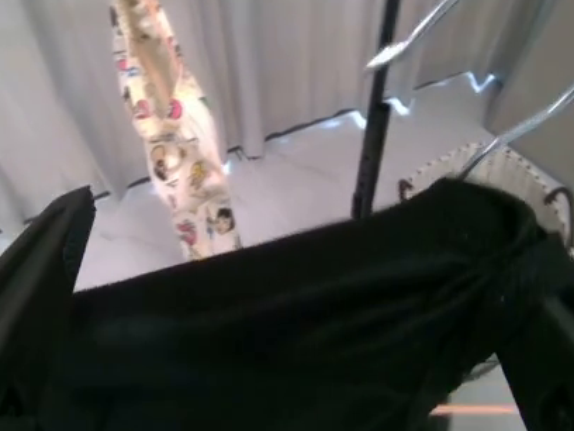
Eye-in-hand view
Give me the depth of the surface at x=99, y=41. Report lengths in centimetres. Roughly is fine.
=> About 122 cm
I'm trying to figure out how much farther back the surface at x=296, y=138 is than the surface at x=128, y=152. Any idea, in centimetres? Roughly is fine.
=> About 25 cm
Which has the lower depth value, the surface at x=483, y=10 or the surface at x=48, y=96?
=> The surface at x=48, y=96
Give me the direct distance from the surface at x=483, y=10 to the surface at x=263, y=88. Report lengths in centimetres. Roughly is fine.
=> About 86 cm
The surface at x=228, y=92 is how far from the camera, in centimetres? Roughly is fine.
=> About 152 cm
From where this photo was taken, how far away is the surface at x=263, y=88, in centimetres? Roughly is fine.
=> About 162 cm
